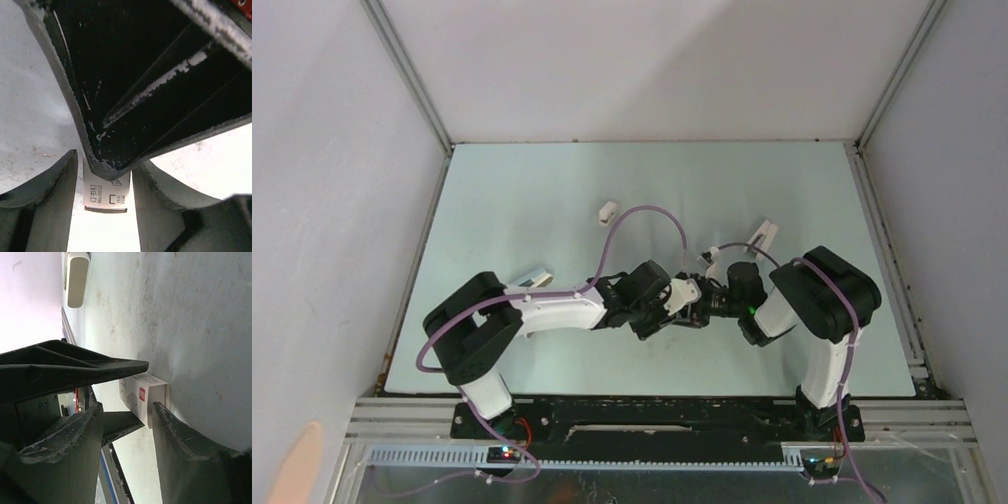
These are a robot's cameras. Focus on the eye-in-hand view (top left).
- From the tips of the fingers, how far is it to the small white box at (106,193)?
Options: 2.6 cm | 5.5 cm | 25.1 cm | 11.8 cm
- 2.6 cm
